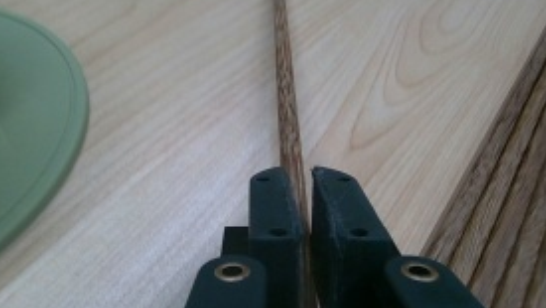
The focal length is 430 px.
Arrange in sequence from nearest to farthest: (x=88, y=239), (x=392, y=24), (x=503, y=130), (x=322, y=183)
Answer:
(x=322, y=183) → (x=88, y=239) → (x=503, y=130) → (x=392, y=24)

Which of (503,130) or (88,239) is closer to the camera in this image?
(88,239)

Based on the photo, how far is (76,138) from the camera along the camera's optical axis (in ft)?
0.486

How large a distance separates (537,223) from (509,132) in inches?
1.73

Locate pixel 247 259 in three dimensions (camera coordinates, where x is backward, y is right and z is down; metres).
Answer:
(-0.074, -0.005, 0.018)

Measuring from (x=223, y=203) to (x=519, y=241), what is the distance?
0.095 meters

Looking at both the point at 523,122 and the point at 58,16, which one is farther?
the point at 58,16

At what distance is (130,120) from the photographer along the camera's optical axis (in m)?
0.161

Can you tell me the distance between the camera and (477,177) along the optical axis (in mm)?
156

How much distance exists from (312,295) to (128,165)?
0.278 ft

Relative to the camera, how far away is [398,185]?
5.98 inches

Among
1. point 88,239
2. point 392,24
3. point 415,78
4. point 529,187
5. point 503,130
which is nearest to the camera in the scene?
point 88,239

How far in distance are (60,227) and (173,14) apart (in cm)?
12.2

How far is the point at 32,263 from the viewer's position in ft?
0.393

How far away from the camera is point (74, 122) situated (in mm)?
153

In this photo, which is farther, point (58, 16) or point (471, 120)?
point (58, 16)

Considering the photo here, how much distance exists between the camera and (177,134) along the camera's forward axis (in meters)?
0.159

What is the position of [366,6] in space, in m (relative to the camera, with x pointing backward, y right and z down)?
(-0.228, 0.048, -0.075)

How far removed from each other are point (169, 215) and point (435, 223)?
3.42 inches

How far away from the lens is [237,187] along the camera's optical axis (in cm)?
14.5

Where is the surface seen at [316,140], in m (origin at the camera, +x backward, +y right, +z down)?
(-0.163, 0.016, -0.005)

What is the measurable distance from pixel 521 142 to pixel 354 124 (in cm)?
6.3

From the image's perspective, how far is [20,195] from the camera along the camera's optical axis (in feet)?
0.427
